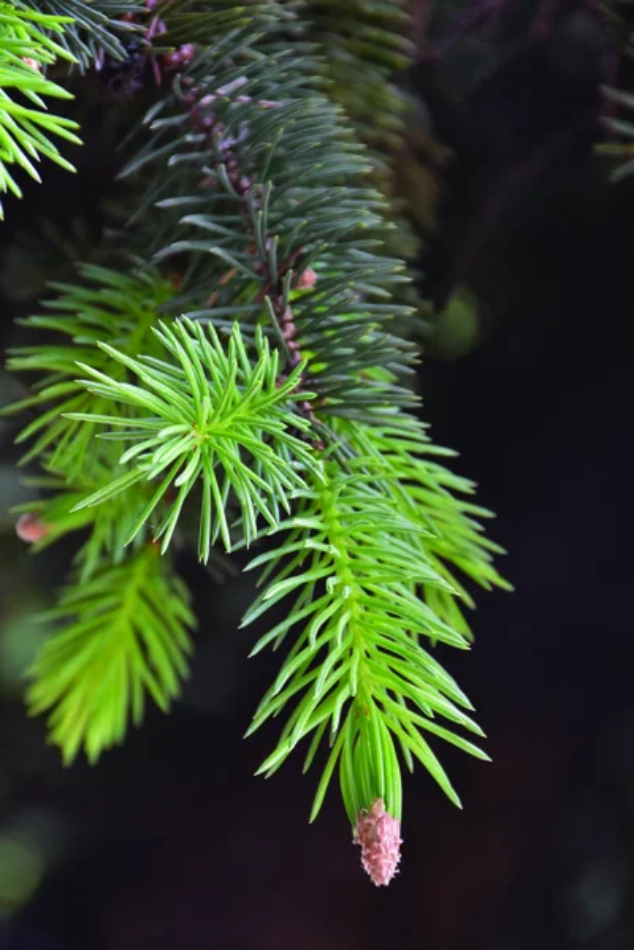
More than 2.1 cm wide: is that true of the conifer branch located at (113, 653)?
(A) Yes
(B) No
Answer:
A
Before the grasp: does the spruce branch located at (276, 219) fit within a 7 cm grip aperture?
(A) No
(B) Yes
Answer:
B
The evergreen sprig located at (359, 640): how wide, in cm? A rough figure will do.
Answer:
4 cm
